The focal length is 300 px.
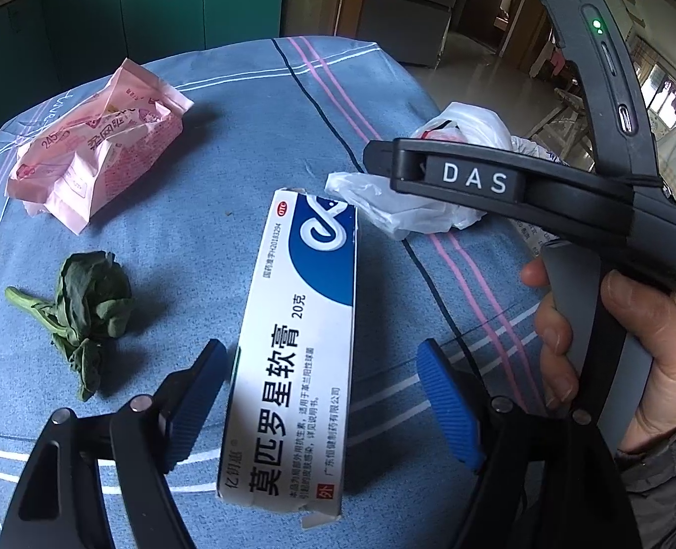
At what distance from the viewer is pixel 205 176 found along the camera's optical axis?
17.2 centimetres

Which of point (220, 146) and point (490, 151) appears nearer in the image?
point (490, 151)

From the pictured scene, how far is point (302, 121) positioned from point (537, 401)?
25.6 centimetres

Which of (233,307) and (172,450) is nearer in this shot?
(172,450)

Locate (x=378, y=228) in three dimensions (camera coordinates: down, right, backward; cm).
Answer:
(-2.7, 2.3, -17.2)

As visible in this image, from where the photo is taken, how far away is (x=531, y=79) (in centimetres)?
265.0

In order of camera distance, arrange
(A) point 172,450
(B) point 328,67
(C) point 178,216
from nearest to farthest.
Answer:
(A) point 172,450
(C) point 178,216
(B) point 328,67

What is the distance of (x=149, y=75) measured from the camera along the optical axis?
16.9 centimetres

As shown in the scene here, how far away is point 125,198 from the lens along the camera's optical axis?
0.154 meters

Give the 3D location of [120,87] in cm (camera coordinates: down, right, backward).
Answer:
(-13.7, -15.8, -14.8)

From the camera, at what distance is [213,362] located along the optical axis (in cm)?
9.8

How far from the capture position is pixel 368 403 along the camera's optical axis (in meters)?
0.123

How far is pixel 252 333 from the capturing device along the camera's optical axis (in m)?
0.104

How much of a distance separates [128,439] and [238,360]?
50 millimetres

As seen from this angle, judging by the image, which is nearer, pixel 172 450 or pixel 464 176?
pixel 172 450

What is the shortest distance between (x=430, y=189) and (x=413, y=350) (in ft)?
0.257

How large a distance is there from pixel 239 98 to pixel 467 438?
0.286m

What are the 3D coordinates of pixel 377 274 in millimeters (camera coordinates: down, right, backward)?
(0, 21, -158)

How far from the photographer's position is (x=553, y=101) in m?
2.335

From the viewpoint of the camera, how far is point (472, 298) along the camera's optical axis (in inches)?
6.35

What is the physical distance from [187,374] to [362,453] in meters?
0.078

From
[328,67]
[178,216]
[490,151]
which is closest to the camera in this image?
[490,151]

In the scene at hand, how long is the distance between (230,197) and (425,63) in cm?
218.0
